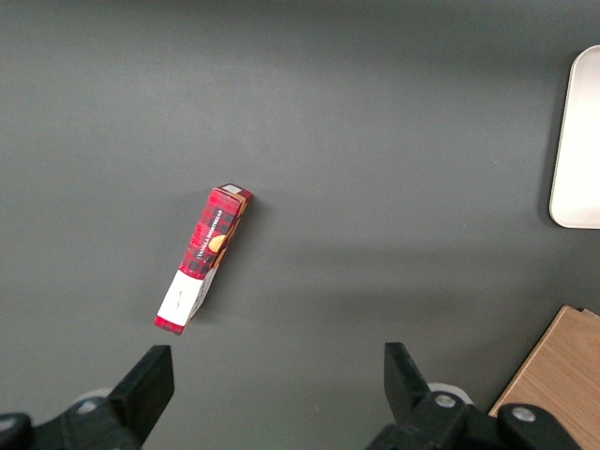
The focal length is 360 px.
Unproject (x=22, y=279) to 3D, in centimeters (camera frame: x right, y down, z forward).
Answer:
(-44.1, 7.8, 56.8)

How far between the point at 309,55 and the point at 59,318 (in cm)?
56.4

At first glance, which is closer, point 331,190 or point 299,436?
point 331,190

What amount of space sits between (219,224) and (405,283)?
12.09 inches

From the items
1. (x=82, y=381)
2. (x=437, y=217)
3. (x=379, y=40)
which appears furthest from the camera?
(x=82, y=381)

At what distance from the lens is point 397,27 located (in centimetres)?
50.8

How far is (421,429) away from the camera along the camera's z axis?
8.5 cm

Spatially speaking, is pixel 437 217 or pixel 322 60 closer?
pixel 322 60

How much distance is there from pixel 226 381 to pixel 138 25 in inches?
21.99

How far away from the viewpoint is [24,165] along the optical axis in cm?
53.7

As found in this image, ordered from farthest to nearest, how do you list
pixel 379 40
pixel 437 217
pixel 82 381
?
pixel 82 381, pixel 437 217, pixel 379 40

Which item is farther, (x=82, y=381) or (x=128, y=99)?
(x=82, y=381)

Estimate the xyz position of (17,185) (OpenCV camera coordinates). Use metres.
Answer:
(-0.428, -0.067, 0.542)

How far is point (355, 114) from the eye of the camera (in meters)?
0.530

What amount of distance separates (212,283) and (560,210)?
0.554m

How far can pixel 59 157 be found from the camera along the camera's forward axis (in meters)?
0.535

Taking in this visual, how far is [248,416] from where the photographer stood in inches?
24.56

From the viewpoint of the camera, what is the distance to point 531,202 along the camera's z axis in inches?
22.01

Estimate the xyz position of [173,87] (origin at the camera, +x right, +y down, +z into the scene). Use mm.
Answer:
(-185, -204, 520)

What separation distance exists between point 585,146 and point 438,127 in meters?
0.225

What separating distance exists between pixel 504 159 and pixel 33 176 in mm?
708

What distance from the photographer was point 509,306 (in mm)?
588

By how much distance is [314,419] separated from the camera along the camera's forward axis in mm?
628
